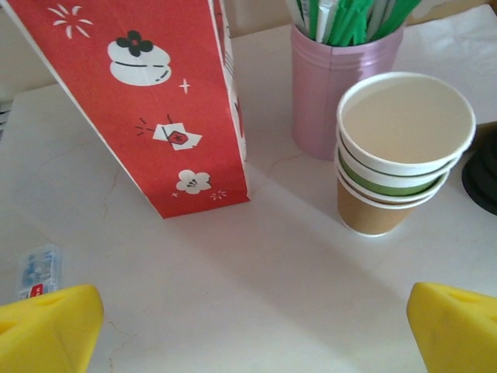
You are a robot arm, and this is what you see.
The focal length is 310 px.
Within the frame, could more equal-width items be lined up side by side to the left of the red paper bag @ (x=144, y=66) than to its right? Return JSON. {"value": "no"}
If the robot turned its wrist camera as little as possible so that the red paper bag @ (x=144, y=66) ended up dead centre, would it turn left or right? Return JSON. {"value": "left"}
